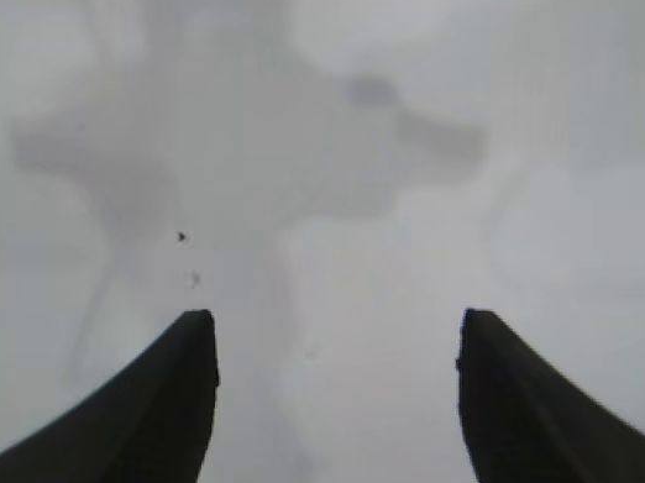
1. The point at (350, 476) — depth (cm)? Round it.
31 cm.
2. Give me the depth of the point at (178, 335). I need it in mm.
109 mm.
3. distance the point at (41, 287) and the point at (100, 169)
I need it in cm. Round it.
6 cm.
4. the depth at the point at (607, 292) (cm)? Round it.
26 cm.
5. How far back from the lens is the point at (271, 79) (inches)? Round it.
9 in.
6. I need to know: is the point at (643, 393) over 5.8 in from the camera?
Yes.
